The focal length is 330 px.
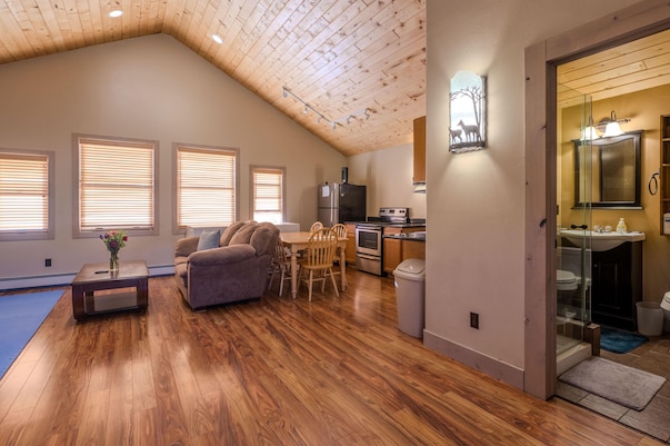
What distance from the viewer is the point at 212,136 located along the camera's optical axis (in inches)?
236

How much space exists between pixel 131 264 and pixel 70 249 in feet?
5.11

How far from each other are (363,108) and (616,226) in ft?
12.0

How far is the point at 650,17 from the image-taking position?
4.91ft

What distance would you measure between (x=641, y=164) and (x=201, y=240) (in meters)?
5.12

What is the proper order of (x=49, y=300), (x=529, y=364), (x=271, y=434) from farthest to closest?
(x=49, y=300) → (x=529, y=364) → (x=271, y=434)

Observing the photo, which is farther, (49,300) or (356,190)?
(356,190)

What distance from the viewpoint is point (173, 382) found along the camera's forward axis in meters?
2.22

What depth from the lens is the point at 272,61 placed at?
16.8 feet

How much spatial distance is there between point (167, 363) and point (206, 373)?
0.39 meters

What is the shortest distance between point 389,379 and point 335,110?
468cm

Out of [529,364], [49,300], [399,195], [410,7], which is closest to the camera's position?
[529,364]

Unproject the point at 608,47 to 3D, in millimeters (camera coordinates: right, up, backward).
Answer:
(1444, 928, -1718)

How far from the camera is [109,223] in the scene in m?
5.34

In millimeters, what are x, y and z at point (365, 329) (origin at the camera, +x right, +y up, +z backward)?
(286, -1012, -3145)

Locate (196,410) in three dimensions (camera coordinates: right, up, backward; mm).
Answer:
(-789, -1066, -1895)

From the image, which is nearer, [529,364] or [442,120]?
[529,364]

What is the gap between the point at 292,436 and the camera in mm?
1674

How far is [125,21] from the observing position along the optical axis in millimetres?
4662

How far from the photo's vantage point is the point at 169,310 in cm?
378

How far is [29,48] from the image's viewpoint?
442 centimetres

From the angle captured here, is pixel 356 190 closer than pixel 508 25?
No

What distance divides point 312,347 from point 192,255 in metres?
1.77
